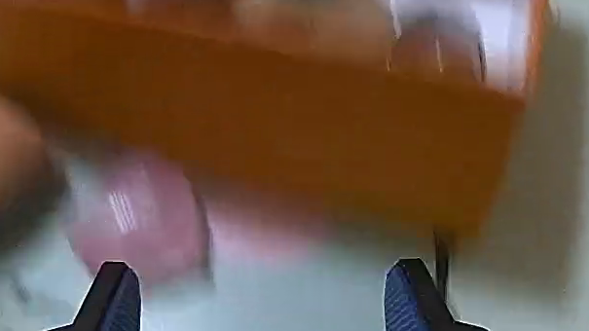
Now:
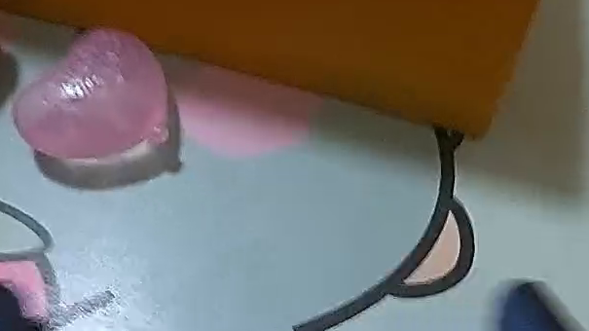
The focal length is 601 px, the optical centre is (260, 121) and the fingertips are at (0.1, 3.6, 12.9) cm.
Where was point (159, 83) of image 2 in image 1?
[192, 210]
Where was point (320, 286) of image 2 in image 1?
out of view
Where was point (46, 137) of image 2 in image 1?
[95, 255]
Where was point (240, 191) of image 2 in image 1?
[260, 299]
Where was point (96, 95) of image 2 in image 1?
[138, 225]
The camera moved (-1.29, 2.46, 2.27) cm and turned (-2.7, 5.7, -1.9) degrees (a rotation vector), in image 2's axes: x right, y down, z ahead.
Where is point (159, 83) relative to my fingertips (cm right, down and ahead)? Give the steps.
Same point in image 1: (192, 210)
Lens distortion: small
With the camera's turn undone = (192, 210) rotated by (2.7, -5.7, 1.9) degrees = (129, 179)
Disparity in y = 179 − 83 = 96 px
Pixels from centre = 179 − 121 = 58 px
Depth = (focal length × move down − pixels from centre × move ahead) / disparity = (601 × 2.46 − 58 × 2.27) / 96 = (1478.46 − 131.66) / 96 = 1346.8 / 96 = 14.0 cm
Right of the camera = (x − centre x) × depth / focal length = (159 − 260) × 14.0 / 601 = -2.4 cm
Down from the camera = (y − centre y) × depth / focal length = (83 − 121) × 14.0 / 601 = -0.9 cm
Offset = (right, down, depth) − fingertips = (-2.4, -0.9, 14.0) − (0.1, 3.6, 12.9) = (-2.5, -4.5, 1.1) cm
Between the fingers? no
